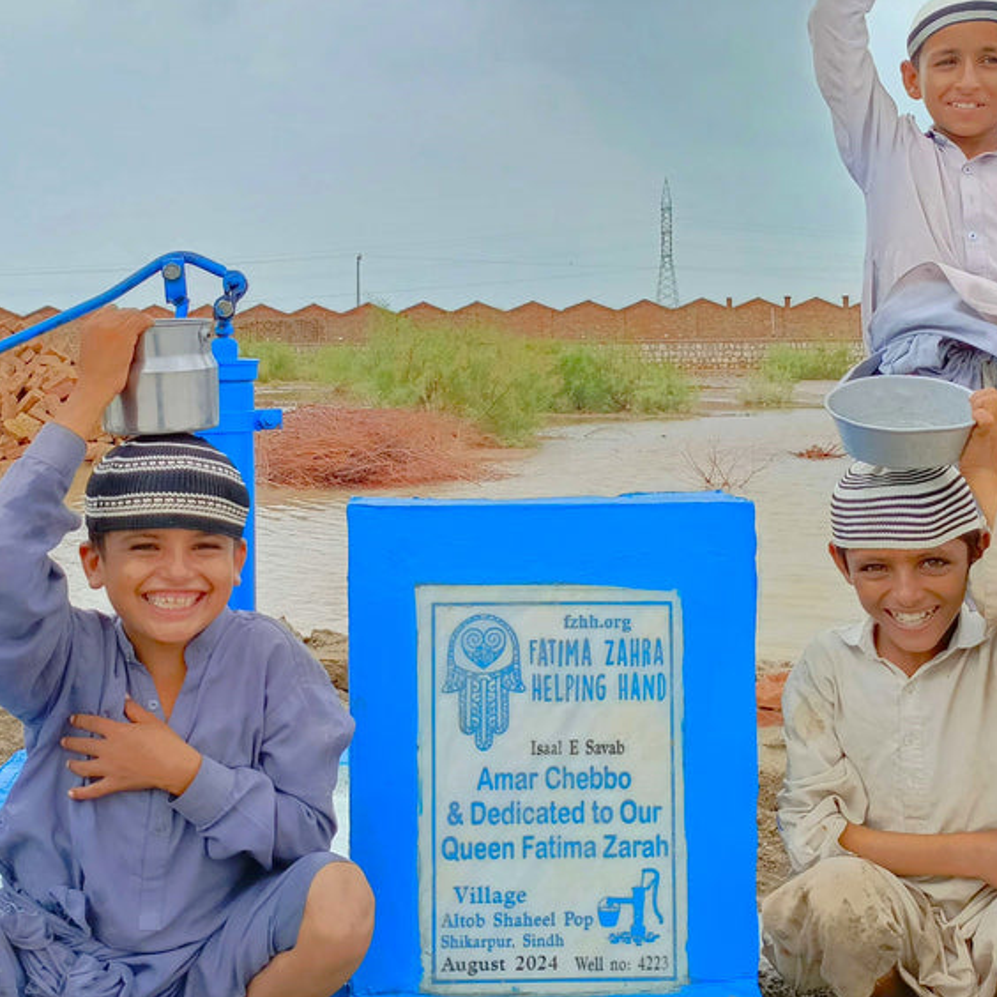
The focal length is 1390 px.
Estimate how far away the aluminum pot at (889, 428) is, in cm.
260.9
